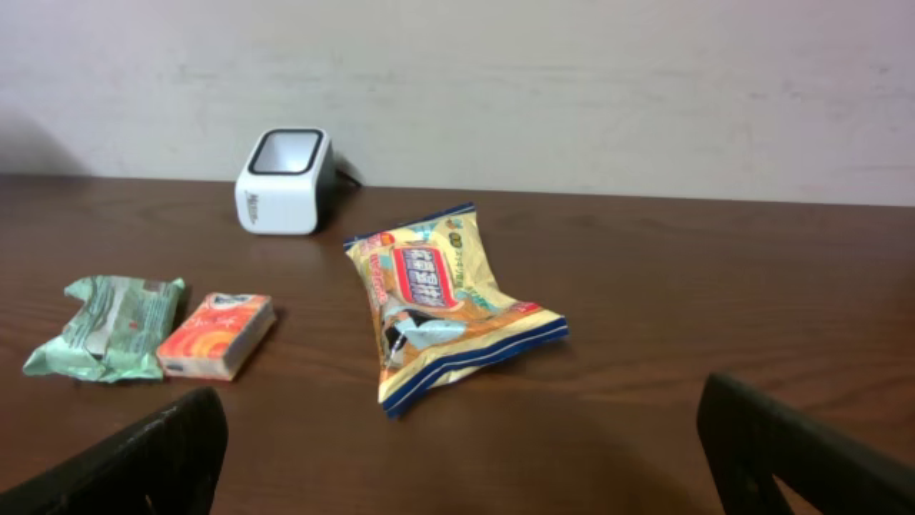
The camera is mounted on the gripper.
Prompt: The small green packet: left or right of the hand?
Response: Left.

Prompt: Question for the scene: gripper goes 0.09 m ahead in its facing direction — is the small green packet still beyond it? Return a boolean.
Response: True

